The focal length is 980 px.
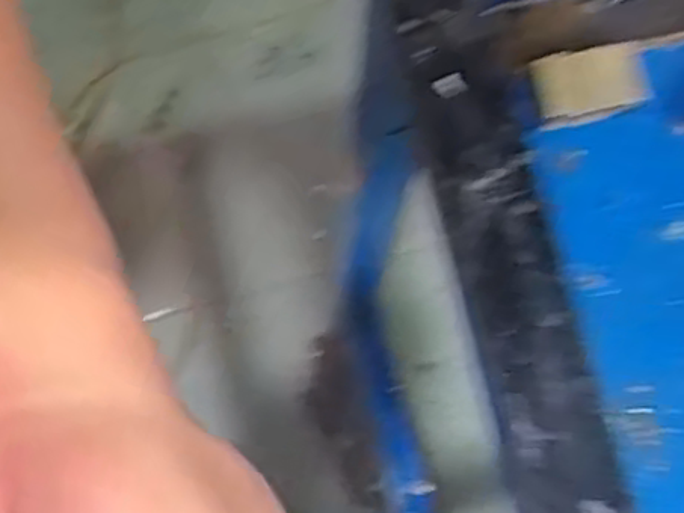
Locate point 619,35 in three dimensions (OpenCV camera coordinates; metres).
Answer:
(0.142, -0.113, 0.502)

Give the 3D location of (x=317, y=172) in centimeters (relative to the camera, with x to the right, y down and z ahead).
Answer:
(-3.1, -10.6, 123.3)

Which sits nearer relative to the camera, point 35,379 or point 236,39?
point 35,379

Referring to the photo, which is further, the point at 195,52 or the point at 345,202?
the point at 195,52

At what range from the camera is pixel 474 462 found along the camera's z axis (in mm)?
1147

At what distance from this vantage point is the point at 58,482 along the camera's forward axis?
0.22m

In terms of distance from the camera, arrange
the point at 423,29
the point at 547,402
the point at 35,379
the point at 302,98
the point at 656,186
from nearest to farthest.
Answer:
the point at 35,379 → the point at 547,402 → the point at 423,29 → the point at 656,186 → the point at 302,98

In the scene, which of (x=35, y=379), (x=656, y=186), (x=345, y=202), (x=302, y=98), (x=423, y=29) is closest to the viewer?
(x=35, y=379)

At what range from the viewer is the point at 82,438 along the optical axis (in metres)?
0.23

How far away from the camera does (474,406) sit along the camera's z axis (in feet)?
3.76

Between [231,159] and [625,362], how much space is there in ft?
2.70

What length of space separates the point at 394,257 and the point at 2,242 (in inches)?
38.81

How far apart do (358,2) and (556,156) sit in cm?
78.7

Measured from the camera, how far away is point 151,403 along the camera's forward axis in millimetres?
238

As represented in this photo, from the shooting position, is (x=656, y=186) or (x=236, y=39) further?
(x=236, y=39)

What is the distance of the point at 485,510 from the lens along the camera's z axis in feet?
3.66

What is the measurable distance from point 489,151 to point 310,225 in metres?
0.80

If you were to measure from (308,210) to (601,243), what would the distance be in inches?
28.97

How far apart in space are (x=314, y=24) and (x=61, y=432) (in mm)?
1113

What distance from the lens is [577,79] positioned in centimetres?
50.9

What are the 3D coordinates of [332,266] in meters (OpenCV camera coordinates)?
(-0.011, 0.012, 1.199)

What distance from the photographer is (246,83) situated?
1345mm

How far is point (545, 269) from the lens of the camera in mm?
400
